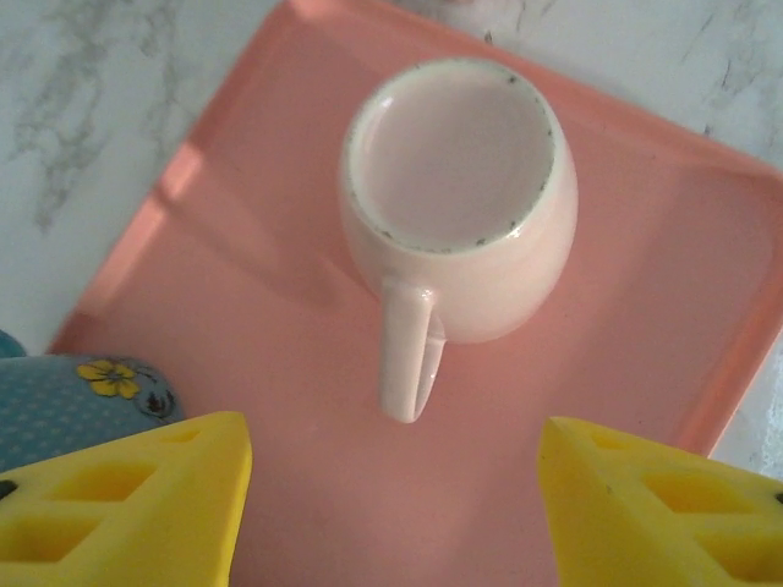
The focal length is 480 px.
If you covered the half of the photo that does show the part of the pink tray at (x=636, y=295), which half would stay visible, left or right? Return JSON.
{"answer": "left"}
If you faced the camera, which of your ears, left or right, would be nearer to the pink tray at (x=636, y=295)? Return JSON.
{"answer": "left"}
